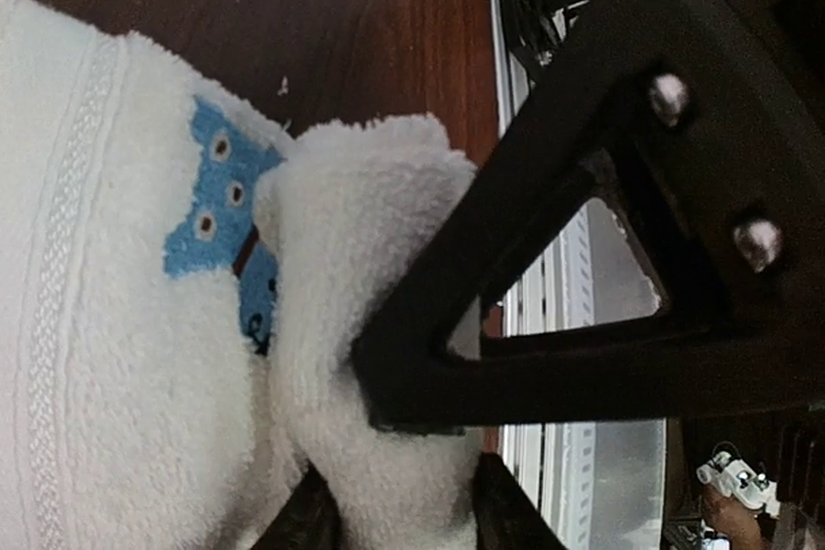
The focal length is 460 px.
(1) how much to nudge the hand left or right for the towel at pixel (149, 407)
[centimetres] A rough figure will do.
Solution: left: 4 centimetres
